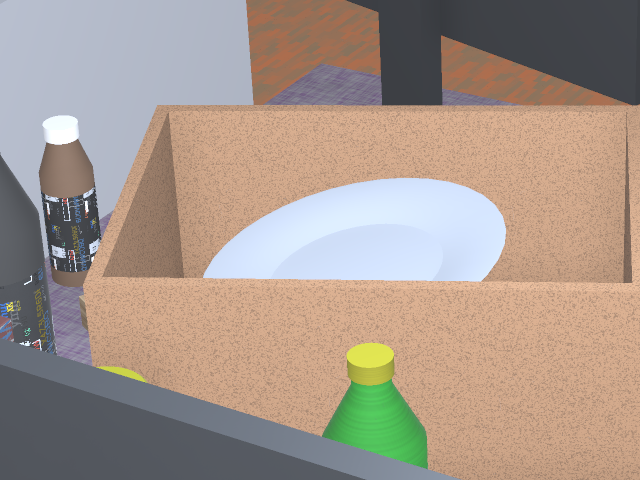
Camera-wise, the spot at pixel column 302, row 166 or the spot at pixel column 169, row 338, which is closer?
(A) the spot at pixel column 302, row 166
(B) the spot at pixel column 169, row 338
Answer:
B
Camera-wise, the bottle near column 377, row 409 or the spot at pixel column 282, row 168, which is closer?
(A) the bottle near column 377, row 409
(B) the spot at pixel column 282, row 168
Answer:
A
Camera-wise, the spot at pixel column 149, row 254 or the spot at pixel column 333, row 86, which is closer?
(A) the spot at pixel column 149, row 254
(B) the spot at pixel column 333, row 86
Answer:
A
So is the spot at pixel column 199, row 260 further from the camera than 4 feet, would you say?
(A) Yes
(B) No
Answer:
A
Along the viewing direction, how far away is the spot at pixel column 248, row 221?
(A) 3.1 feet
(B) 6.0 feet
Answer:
B
